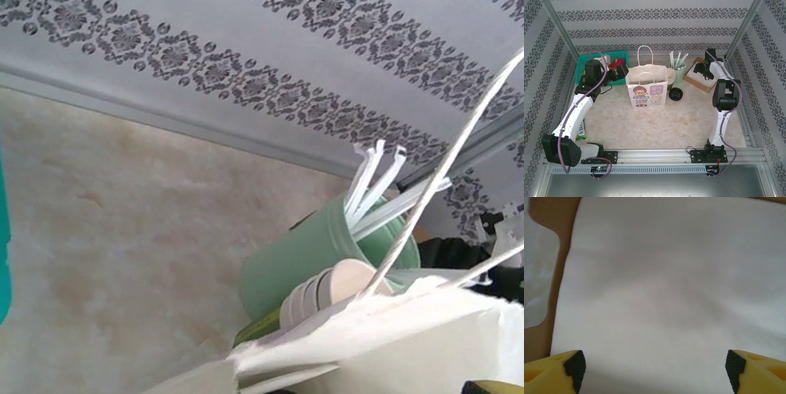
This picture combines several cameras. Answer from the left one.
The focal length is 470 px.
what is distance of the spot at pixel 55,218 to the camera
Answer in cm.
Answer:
41.1 centimeters
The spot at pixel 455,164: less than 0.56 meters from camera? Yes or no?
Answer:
no
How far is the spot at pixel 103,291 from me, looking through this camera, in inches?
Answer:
15.9 inches
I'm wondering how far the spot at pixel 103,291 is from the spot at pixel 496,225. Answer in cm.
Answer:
43.9 centimeters
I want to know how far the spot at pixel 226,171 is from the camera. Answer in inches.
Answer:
23.6 inches
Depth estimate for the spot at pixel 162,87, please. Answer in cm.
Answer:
56.7 centimeters
